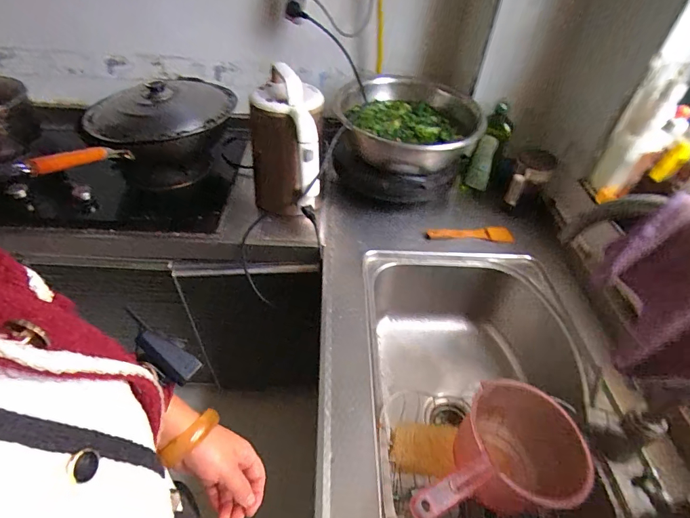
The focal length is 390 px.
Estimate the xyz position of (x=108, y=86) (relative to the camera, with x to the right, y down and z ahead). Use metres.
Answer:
(-0.666, -0.485, 1.095)

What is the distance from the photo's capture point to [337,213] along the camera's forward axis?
0.94 m

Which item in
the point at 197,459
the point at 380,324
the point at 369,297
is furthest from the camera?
the point at 380,324

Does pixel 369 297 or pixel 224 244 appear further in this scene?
pixel 224 244

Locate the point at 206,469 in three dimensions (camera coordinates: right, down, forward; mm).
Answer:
(-139, 211, 390)

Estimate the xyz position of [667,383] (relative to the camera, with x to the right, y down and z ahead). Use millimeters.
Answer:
(327, 126, 395)

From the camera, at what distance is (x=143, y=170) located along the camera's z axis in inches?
36.20

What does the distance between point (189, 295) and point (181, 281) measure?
0.125 feet

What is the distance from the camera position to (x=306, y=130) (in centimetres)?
72.0

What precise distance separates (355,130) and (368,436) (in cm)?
58.5

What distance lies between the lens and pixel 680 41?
0.67m

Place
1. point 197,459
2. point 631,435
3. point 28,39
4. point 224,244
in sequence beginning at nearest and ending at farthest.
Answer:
1. point 197,459
2. point 631,435
3. point 224,244
4. point 28,39

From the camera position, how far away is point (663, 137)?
2.325ft

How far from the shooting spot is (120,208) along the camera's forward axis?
920 millimetres

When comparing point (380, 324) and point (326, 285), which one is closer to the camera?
point (326, 285)

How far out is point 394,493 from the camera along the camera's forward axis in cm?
52.1

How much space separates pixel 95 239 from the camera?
84.0 centimetres

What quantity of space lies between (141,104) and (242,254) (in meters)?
0.41

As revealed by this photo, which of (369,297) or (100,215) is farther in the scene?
(100,215)

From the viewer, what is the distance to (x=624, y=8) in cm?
79.1

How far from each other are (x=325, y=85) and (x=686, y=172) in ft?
2.85

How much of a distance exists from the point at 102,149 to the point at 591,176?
101.2 centimetres

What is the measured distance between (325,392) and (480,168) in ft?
2.38
